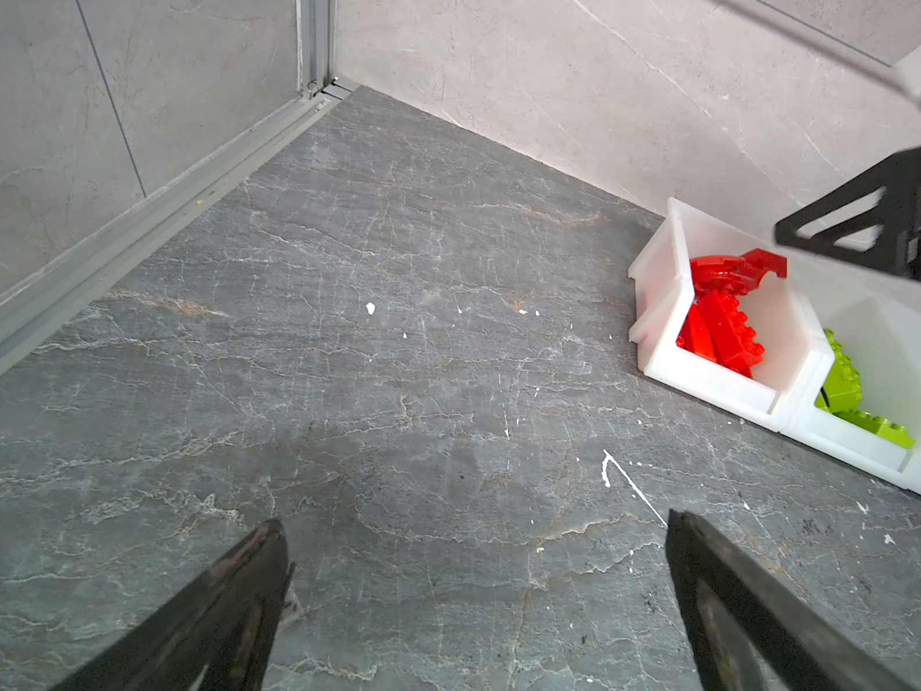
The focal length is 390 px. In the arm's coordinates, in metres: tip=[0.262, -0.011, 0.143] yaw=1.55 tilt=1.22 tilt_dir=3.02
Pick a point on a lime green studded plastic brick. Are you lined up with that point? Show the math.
Lime green studded plastic brick: at (877, 425)
Where the gripper would land if lowered straight down: (401, 630)
Gap right in the image: about 0.368 m
Gap up in the image: about 0.133 m
Image right, in the arm's axes = (cos(yaw), sin(yaw)) = (cos(1.55), sin(1.55)) = (0.021, 1.000)
Image up, in the arm's axes = (-sin(yaw), cos(yaw)) = (-1.000, 0.021)
Move = gap right * image right + gap up * image up = 0.368 * (0.021, 1.000) + 0.133 * (-1.000, 0.021) = (-0.125, 0.371) m
New position = tip + move = (0.262, -0.011) + (-0.125, 0.371) = (0.137, 0.360) m
Length of the move = sqrt((-0.125)^2 + 0.371^2) = 0.391 m
Lined up (within 0.02 m)? 0.391 >= 0.02, so no
